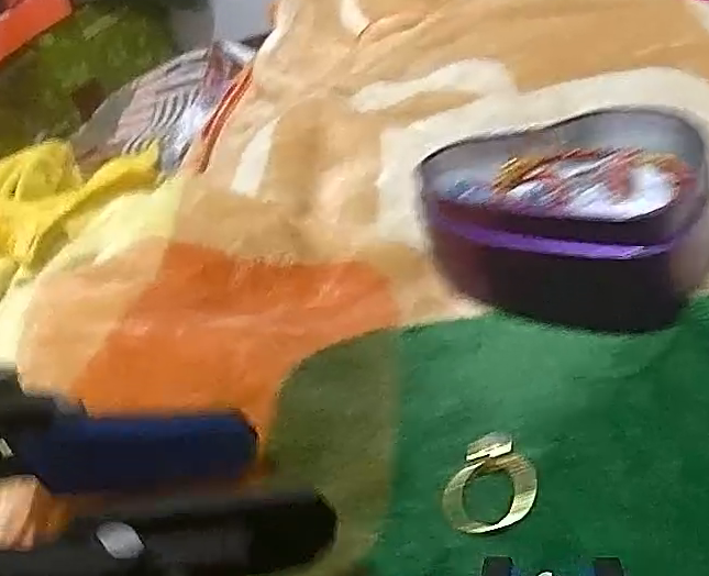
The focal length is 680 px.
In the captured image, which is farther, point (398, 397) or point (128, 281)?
point (128, 281)

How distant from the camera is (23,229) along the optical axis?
631 mm

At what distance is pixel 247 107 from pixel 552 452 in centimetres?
55.5

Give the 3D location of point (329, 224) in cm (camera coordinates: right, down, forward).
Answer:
(-1.1, -2.5, 27.0)

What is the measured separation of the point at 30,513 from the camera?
174 millimetres

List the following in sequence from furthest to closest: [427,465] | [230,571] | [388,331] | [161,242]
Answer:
[161,242]
[388,331]
[427,465]
[230,571]

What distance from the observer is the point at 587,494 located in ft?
0.45

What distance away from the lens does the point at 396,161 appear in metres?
0.30

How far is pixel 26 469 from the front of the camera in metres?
0.13

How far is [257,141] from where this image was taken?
358mm

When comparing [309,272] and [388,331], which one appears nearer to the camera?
[388,331]

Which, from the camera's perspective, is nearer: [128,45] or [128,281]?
[128,281]

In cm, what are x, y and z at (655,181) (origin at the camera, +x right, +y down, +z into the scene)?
(9.3, -3.7, 20.1)

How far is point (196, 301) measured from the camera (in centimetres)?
23.5

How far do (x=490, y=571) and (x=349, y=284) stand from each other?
0.14 m

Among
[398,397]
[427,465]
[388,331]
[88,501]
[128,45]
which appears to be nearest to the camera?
[88,501]

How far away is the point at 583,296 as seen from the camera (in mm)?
176

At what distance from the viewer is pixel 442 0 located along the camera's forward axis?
589 mm

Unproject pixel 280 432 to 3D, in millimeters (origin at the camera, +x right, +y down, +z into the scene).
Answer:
(-20, 37, 175)

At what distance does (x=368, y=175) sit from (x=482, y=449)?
16.9cm

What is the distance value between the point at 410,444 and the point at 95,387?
3.73 inches

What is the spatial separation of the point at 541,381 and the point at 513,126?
0.552ft

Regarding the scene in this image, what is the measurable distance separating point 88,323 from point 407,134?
0.566 feet
